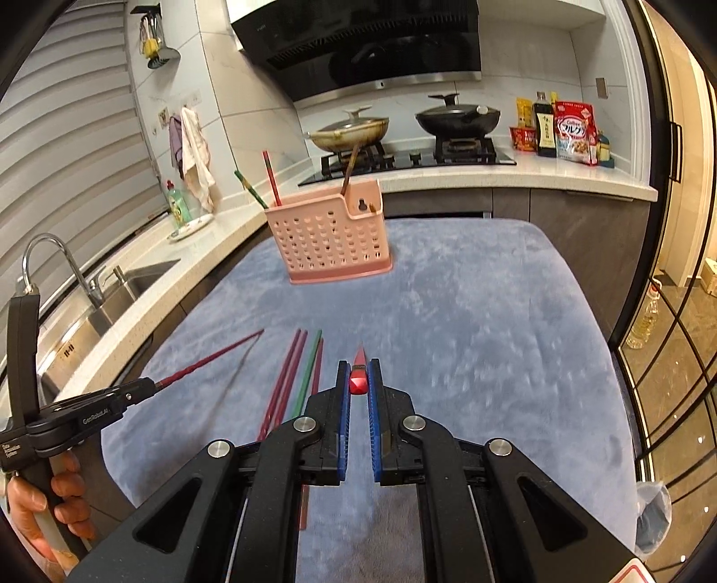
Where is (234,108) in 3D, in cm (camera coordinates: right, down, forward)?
(-46.1, -70.7, 76.1)

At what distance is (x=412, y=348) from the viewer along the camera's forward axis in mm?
319

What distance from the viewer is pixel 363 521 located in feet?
0.58

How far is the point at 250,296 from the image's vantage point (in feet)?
1.60

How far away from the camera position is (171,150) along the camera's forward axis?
76.4 centimetres

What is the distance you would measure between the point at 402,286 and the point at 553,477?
32.8cm

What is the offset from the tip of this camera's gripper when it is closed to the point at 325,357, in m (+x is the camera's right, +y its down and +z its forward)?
(-0.044, 0.032, 0.207)

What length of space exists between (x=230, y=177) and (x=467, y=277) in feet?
2.89

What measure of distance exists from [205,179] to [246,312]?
2.290ft

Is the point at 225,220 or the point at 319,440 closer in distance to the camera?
the point at 319,440

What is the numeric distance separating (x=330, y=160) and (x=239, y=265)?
0.68 metres

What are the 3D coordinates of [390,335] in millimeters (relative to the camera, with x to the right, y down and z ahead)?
(37, 42, 344)

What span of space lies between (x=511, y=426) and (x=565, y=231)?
762mm

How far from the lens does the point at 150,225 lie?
0.92 meters

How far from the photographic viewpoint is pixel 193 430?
271 mm

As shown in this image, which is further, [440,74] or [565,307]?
[440,74]

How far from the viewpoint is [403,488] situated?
0.641ft

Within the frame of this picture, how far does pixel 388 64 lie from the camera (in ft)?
2.76

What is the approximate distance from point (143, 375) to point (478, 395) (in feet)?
1.69

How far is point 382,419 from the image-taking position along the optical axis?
0.257ft

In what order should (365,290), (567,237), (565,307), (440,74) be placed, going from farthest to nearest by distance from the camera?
(440,74) > (567,237) > (365,290) > (565,307)

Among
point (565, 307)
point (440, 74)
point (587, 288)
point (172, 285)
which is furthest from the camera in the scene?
point (440, 74)

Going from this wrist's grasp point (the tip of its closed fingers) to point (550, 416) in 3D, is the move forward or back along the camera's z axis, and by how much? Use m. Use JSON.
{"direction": "forward", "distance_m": 0.076}

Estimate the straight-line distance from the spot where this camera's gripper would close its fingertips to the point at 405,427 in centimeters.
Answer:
5.8

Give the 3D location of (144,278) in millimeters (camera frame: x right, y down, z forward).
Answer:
(-685, -72, 683)

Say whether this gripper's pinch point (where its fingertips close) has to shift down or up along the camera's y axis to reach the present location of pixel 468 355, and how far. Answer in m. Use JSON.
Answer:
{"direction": "down", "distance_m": 0.024}

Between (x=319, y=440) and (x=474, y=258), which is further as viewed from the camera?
(x=474, y=258)
